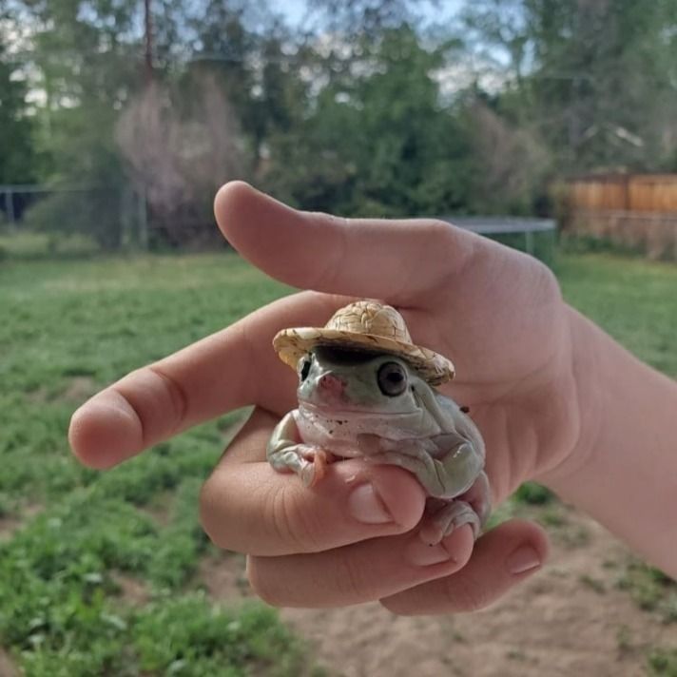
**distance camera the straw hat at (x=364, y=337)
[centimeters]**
~35.9 centimeters

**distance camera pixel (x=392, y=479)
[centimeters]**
~36.9 centimeters

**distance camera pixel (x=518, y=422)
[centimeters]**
~51.9 centimeters

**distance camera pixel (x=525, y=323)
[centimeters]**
~50.5 centimeters

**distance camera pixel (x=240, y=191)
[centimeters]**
~40.4 centimeters

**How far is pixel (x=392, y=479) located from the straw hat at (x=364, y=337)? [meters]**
~0.042 meters

